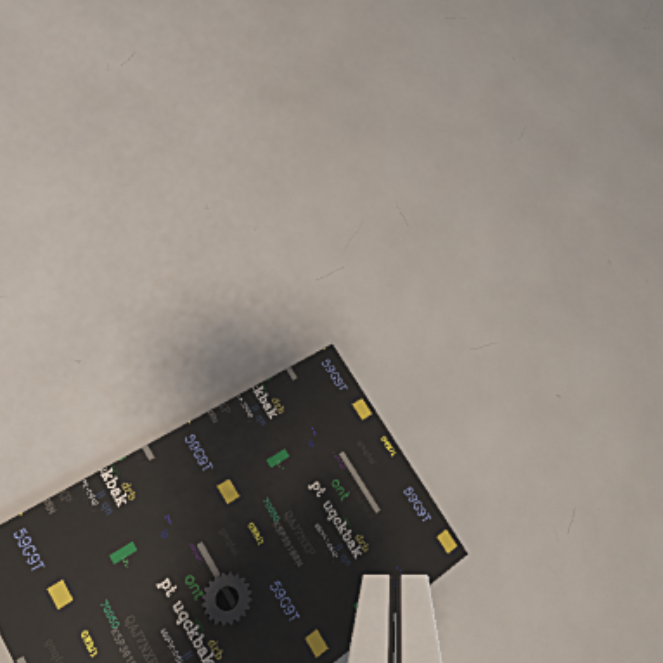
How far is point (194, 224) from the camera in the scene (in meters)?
0.483

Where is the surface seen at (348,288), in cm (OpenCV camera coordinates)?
(1.3, -3.1, 49.1)

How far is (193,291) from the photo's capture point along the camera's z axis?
0.464 meters

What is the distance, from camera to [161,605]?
0.384m

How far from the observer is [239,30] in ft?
1.826

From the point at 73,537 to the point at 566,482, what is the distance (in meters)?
0.314

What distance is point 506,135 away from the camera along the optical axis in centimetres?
58.1

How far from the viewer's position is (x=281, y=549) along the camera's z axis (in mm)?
407

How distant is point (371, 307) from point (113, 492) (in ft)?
0.672

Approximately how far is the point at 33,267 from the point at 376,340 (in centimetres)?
22.6

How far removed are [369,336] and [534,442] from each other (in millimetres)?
138

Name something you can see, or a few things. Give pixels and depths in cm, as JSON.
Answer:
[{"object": "gear", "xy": [239, 599], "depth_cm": 37.8}, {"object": "book", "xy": [180, 523], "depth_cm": 40.1}]

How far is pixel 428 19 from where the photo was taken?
61.2 cm

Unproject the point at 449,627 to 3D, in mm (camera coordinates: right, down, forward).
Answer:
(72, 180, 421)

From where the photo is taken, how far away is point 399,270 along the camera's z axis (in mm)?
506
